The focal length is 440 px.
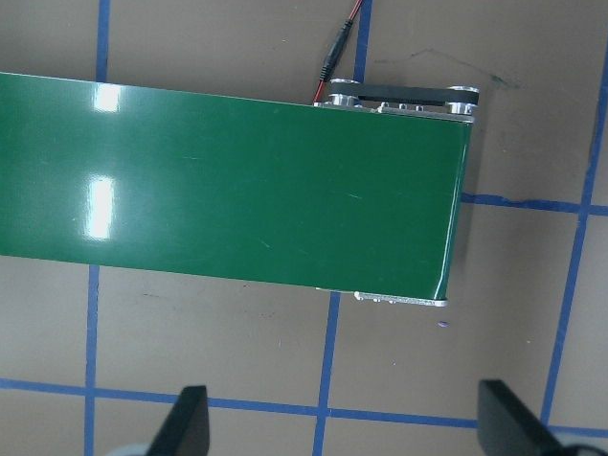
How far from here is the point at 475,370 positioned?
0.46 metres

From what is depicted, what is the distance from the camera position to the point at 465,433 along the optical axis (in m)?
0.47

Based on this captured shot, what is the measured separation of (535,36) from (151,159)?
368 millimetres

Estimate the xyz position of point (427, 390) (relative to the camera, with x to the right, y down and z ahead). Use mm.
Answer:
(131, 172, 467)

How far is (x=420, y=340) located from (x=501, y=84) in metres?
0.27

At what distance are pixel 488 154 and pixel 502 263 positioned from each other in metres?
0.11

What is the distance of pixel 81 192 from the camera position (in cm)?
37.1

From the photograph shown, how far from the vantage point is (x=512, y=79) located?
0.42 m

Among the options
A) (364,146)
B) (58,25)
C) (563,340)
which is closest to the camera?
(364,146)

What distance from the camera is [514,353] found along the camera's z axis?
1.513 feet

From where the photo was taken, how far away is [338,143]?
1.185 ft

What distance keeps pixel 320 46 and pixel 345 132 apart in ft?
0.36

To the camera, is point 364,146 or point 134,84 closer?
point 364,146

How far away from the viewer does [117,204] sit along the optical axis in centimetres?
37.2

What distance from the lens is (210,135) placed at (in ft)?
1.19

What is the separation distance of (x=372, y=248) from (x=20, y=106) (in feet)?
1.02

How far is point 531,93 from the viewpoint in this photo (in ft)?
1.38

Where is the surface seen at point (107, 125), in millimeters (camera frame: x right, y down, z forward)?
(-160, -84, 362)

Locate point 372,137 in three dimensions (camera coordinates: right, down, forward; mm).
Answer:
(56, -74, 360)

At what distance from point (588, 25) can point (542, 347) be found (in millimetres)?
320

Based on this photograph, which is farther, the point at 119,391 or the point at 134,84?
the point at 119,391

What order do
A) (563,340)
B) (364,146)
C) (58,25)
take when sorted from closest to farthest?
(364,146) → (58,25) → (563,340)

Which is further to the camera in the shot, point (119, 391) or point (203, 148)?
point (119, 391)
